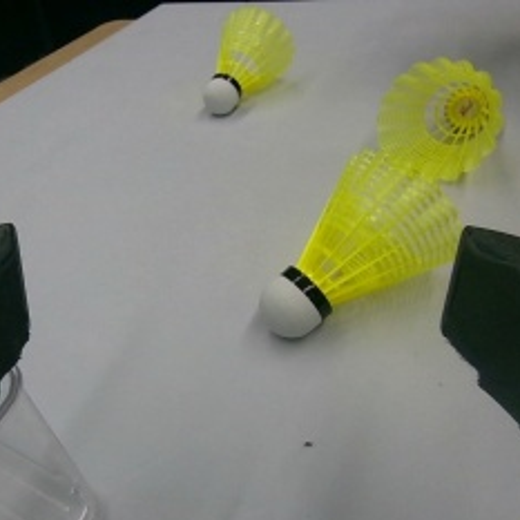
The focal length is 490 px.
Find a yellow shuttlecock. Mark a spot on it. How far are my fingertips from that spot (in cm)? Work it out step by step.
Where the fingertips would meet: at (247, 295), depth ~ 11.2 cm
Yellow shuttlecock: at (257, 45), depth ~ 37.3 cm
Ahead = object depth - fingertip depth = 37.3 - 11.2 = 26.1 cm
Right of the fingertips ~ 3.3 cm
Down from the fingertips ~ -17.8 cm
Total distance = sqrt(ahead**2 + right**2 + down**2) = sqrt(26.1**2 + 3.3**2 + (-17.8)**2) = 31.8 cm
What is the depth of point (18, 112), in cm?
45.3
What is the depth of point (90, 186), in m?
0.33
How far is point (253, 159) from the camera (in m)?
0.33
